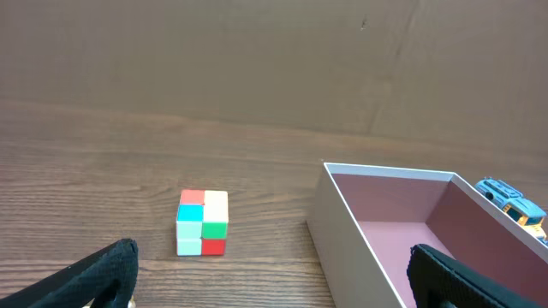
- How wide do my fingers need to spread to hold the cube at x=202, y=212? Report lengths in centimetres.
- ~4.9 cm
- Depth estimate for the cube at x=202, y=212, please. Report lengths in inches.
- ~11.0 in
